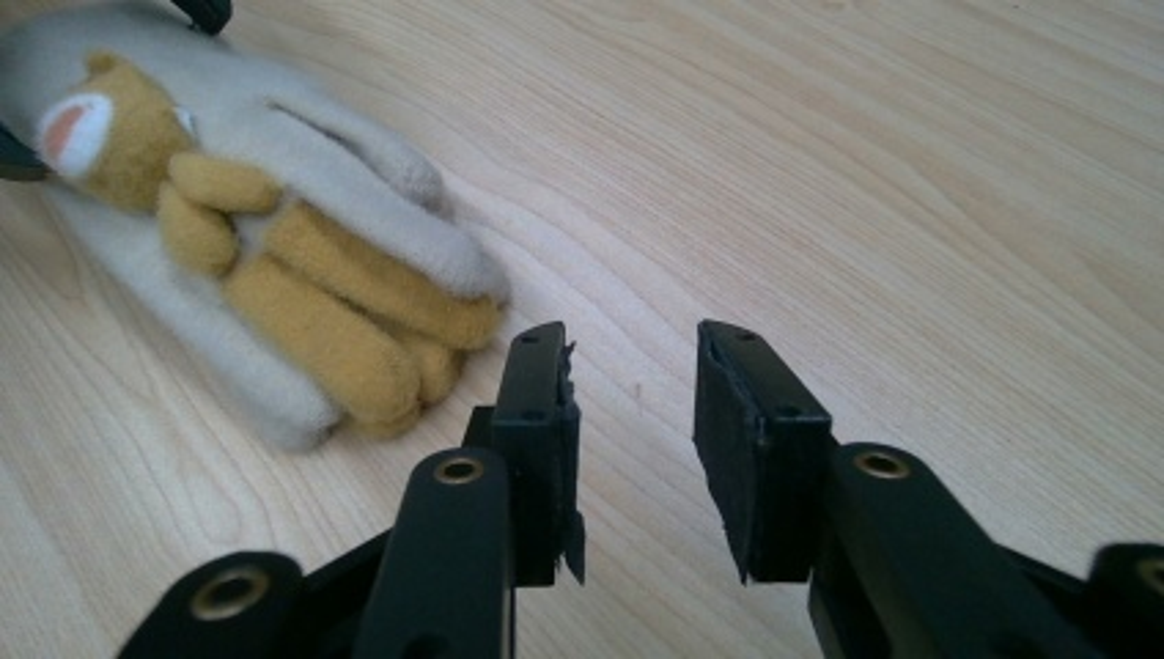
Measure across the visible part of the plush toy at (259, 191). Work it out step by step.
Real size ≈ 8.1 cm
Edges: (146, 301), (344, 111)
Size in pixels = √((344 - 146)² + (301 - 111)²) = 274 px
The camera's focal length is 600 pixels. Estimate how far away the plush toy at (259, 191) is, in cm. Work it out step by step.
Depth = focal length × real size / size in pixels = 600 × 8.1 / 274 = 17.7 cm
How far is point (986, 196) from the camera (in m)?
0.211
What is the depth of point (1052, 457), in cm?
16.7
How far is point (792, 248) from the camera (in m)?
0.201
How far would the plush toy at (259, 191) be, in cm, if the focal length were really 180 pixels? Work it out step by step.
Depth = focal length × real size / size in pixels = 180 × 8.1 / 274 = 5.3 cm
